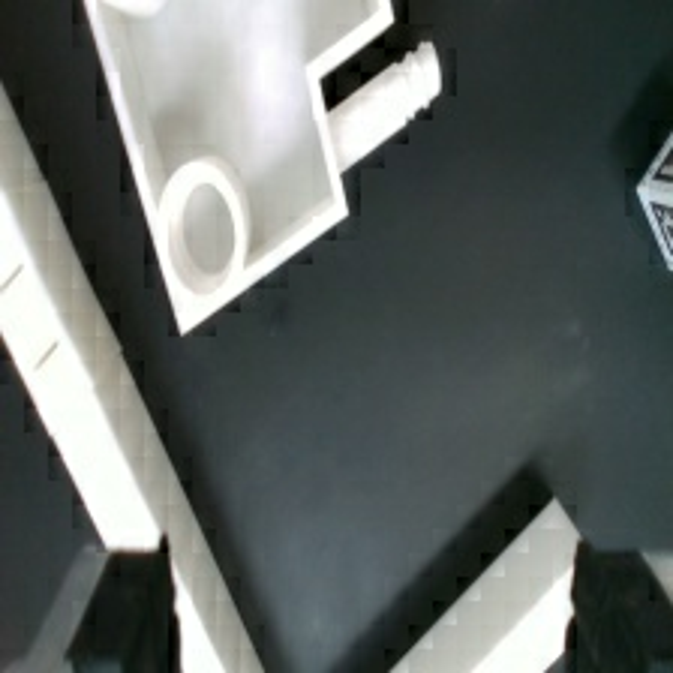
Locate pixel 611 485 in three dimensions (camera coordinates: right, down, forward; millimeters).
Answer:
(139, 45, 246)

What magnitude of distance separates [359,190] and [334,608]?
0.12 m

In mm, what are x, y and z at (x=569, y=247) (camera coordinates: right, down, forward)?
(108, -22, 226)

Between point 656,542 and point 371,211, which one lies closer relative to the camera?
point 371,211

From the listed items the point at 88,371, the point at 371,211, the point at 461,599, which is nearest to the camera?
the point at 88,371

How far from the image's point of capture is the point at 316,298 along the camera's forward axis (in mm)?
220

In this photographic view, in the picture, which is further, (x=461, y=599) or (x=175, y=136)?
(x=461, y=599)

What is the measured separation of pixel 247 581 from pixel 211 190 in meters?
0.11

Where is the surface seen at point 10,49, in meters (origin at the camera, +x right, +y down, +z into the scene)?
(-0.136, -0.065, 0.195)

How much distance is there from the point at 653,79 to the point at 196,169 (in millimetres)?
203

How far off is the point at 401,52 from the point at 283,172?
0.06m

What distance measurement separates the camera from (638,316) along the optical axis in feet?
0.77

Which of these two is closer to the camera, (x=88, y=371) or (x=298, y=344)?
(x=88, y=371)

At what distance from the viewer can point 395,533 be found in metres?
0.24

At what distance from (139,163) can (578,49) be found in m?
0.19

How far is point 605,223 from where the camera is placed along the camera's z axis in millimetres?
225

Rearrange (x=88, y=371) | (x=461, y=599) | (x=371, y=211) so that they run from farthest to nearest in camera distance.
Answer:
(x=461, y=599), (x=371, y=211), (x=88, y=371)

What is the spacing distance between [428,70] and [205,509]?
0.502ft

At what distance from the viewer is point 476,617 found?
23.4cm

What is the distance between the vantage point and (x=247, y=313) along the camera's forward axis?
21.9 centimetres

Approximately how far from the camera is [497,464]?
0.24m

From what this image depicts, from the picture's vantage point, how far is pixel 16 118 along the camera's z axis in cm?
19.8

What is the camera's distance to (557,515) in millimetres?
235
